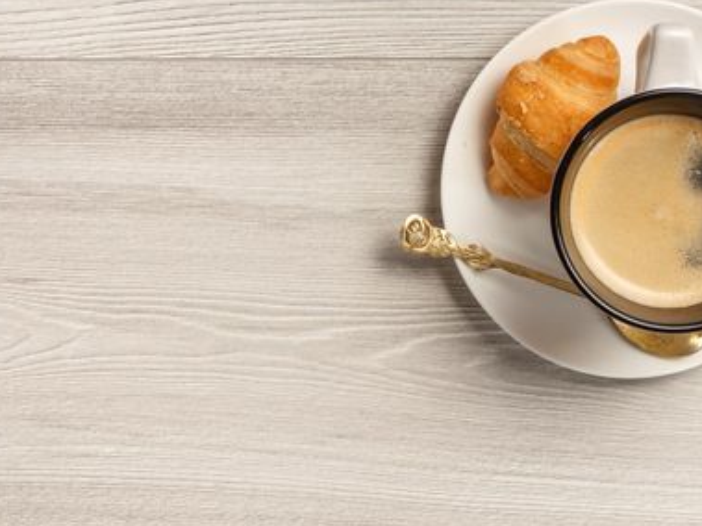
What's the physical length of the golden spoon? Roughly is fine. approx. 5 in
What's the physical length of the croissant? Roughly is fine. approx. 3 in
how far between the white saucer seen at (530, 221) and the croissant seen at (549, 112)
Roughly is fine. approx. 2 in
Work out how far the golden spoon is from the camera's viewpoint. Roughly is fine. approx. 27 in
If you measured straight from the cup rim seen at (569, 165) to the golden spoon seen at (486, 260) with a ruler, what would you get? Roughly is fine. approx. 3 in
